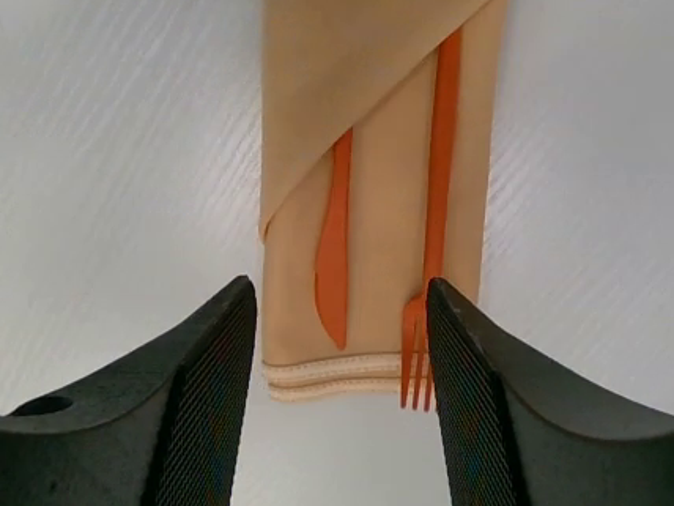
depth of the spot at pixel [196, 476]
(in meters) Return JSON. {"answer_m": 0.091}
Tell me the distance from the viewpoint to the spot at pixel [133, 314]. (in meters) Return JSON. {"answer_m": 0.287}
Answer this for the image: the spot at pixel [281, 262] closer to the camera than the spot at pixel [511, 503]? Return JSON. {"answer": false}
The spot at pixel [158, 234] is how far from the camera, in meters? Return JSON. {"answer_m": 0.271}
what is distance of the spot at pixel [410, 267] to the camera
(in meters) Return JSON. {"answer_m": 0.262}
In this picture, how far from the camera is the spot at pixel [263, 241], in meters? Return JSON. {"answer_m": 0.261}
